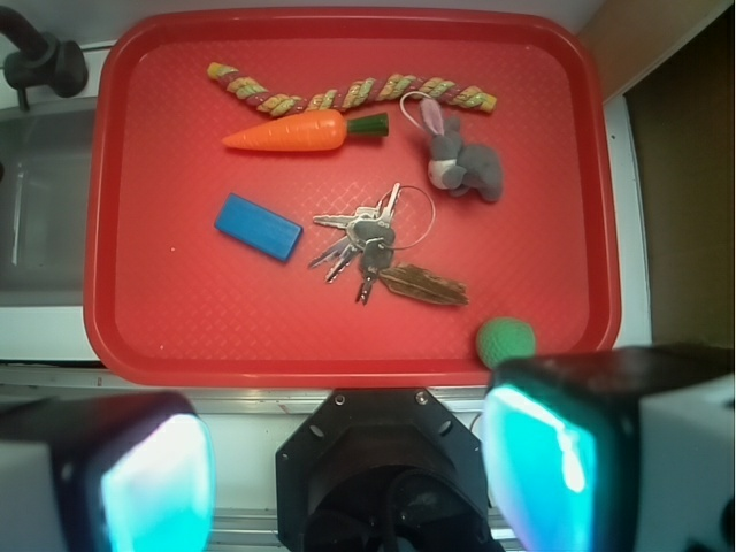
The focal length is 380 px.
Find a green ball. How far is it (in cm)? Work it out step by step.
Position in the image: (506, 342)
Edge pixels: (477, 348), (533, 331)
Apparent size = √((533 − 477)² + (348 − 331)²) = 59 px
Actual size ≈ 4.2 cm
Depth = focal length × actual size / apparent size = 380 × 4.2 / 59 = 27.1 cm
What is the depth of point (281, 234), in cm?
29.0
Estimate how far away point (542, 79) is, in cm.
31.1
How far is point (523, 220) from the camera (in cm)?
30.1
